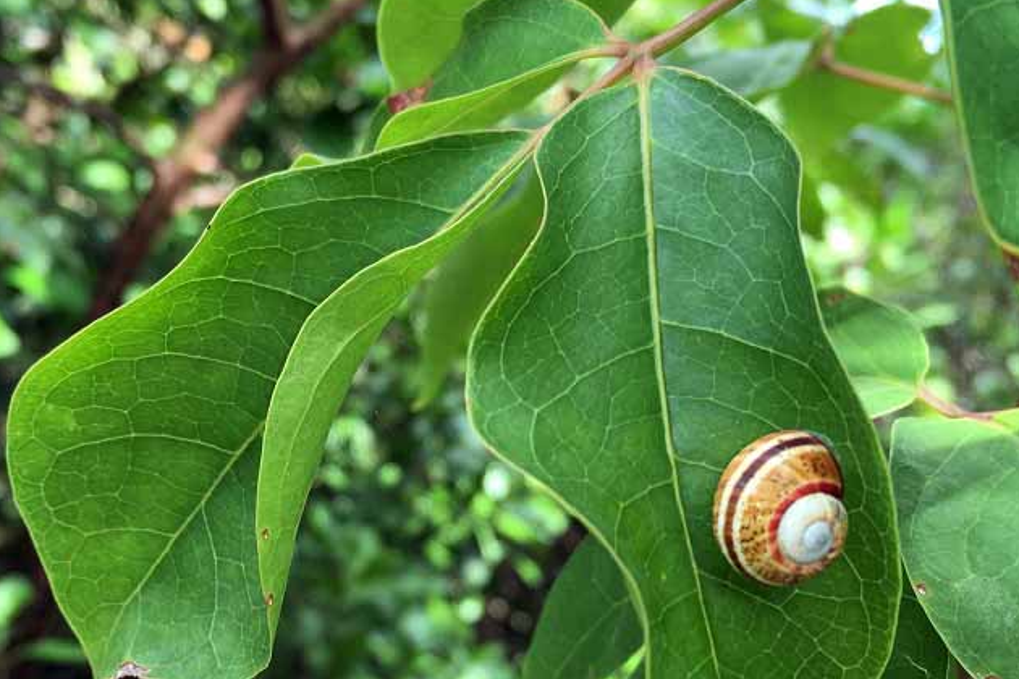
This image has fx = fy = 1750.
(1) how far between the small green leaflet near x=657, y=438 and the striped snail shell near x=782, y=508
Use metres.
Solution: 0.021 m
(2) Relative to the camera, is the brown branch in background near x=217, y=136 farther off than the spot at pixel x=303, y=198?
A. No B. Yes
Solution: B
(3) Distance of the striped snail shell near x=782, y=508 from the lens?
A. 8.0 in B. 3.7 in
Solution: A
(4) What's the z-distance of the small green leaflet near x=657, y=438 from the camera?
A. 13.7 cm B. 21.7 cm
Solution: B
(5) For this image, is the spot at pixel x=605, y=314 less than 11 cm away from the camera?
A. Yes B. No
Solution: B
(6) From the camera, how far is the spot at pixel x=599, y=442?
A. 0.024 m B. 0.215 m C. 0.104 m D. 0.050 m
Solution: B
